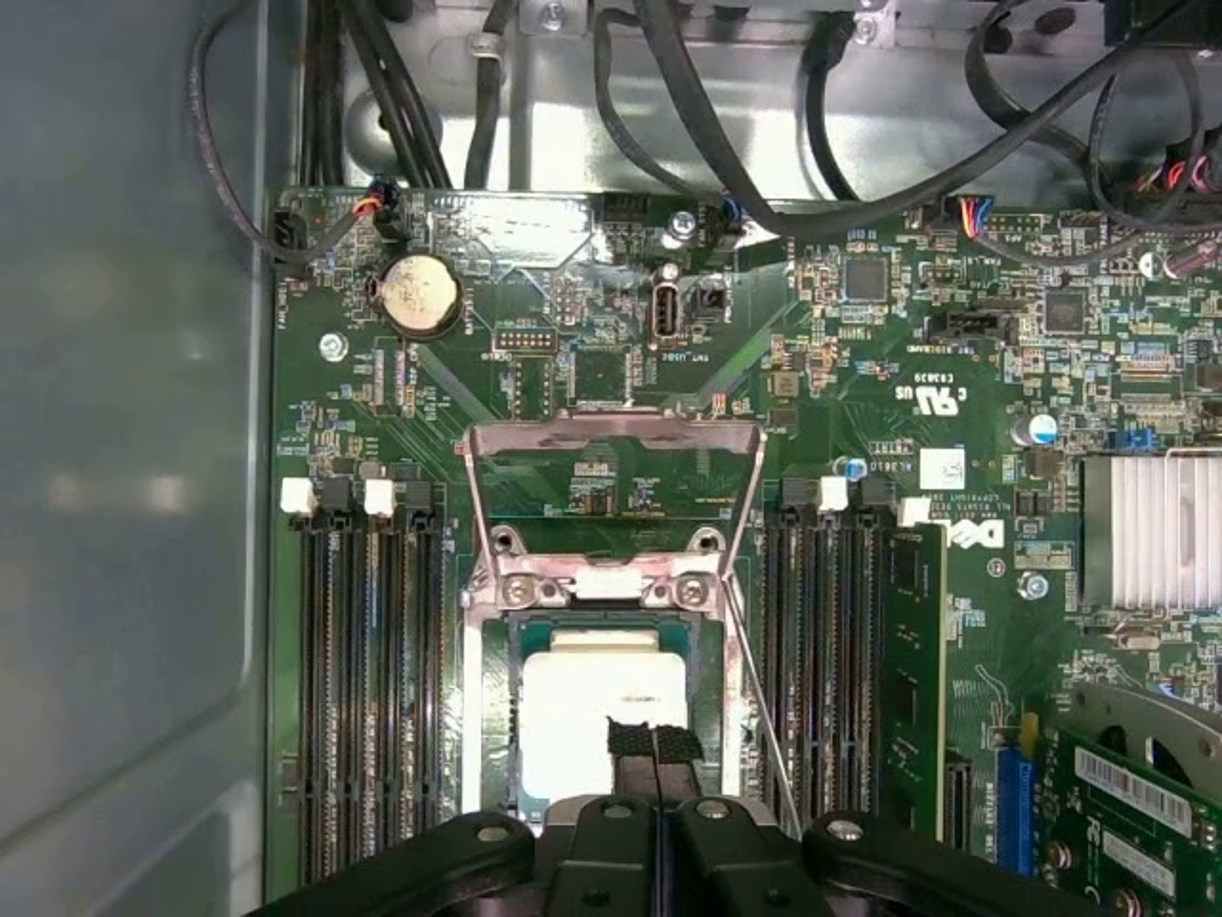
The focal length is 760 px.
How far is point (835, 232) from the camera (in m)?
0.204
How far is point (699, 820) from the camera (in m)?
0.108
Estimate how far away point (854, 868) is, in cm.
10.1
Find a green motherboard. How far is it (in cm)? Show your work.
Location: (646, 392)
Edge pixels: (272, 543), (1081, 543)
Size in pixels = 1081 - 272 = 809 px
Real size ≈ 22.5 cm
Distance from the camera = focal length × real size / size in pixels = 760 × 22.5 / 809 = 21.1 cm
